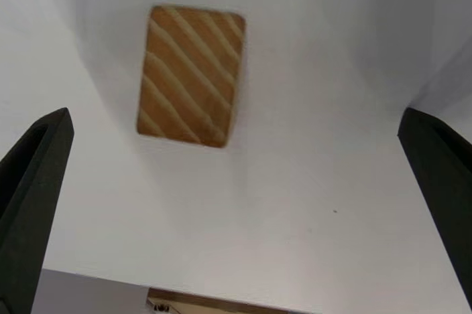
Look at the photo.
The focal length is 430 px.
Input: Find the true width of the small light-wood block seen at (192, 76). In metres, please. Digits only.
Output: 0.026
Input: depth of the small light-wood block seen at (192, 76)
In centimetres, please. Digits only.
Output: 11.5
